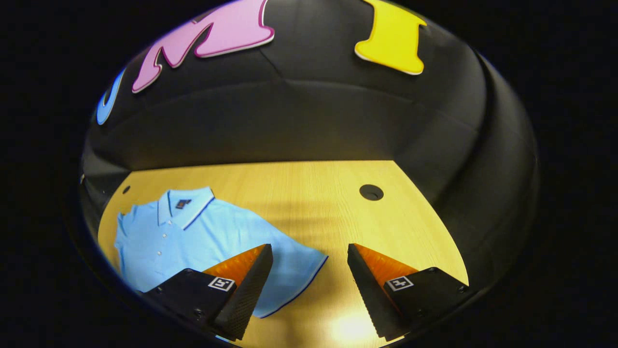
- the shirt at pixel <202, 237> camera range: 204 millimetres
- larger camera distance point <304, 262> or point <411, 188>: point <411, 188>
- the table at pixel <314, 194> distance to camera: 315 millimetres
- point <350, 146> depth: 380 millimetres
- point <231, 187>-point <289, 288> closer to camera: point <289, 288>
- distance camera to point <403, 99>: 263 millimetres
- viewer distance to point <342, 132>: 338 millimetres
